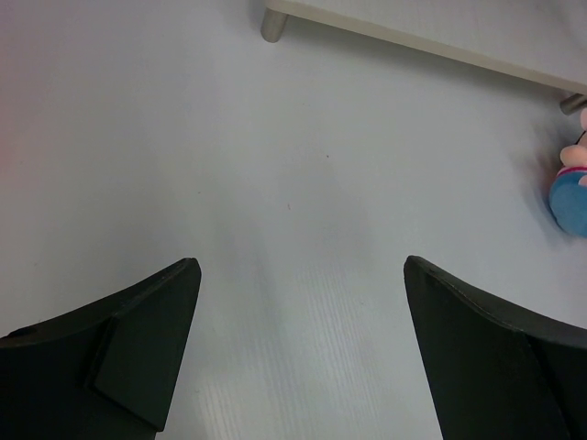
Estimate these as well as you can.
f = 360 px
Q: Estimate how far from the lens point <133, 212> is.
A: 0.302 m.
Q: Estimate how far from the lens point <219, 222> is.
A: 0.323 m.
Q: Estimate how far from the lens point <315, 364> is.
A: 0.313 m.
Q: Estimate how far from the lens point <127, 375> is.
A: 0.091 m.
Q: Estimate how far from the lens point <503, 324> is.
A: 0.077 m.
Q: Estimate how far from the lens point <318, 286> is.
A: 0.334 m.
